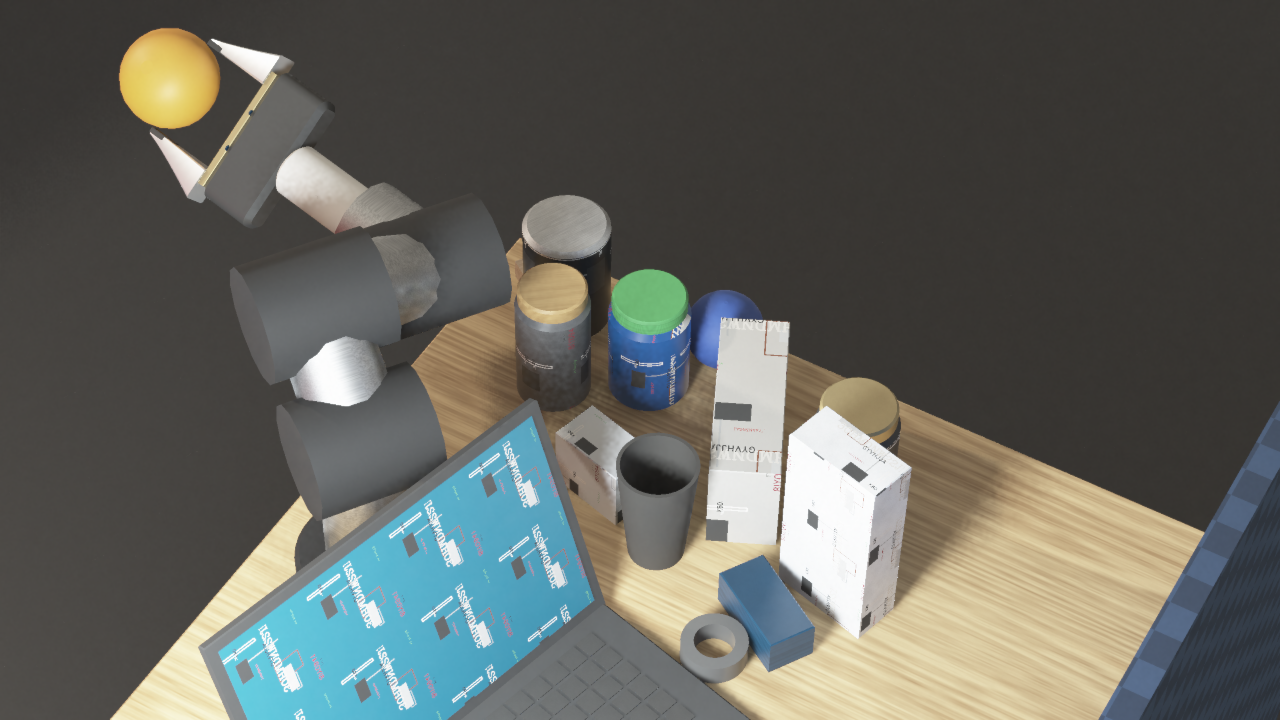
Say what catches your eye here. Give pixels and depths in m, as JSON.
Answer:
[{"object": "cup", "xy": [657, 497], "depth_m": 2.171}, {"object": "box", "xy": [843, 521], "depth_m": 2.132}]

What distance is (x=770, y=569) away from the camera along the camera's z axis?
221.1 centimetres

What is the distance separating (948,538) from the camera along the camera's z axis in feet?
7.478

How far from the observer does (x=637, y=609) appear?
2.228 m

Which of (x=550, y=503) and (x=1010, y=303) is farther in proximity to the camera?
(x=1010, y=303)

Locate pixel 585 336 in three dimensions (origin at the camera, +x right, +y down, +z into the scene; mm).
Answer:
(-44, -19, 2309)

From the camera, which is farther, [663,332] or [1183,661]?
[663,332]

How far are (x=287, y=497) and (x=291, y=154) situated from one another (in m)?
1.089

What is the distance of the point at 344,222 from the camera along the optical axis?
7.258ft

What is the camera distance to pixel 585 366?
233.6 cm

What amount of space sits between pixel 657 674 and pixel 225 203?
51.1 cm

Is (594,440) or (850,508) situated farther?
(594,440)

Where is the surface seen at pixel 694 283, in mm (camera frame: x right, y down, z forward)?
(67, -94, 3520)

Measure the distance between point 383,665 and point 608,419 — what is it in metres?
0.314

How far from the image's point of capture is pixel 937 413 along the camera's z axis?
3.384 metres

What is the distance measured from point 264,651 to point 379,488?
16.5 centimetres

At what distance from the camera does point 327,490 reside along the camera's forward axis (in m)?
2.075

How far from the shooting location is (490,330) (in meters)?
2.423
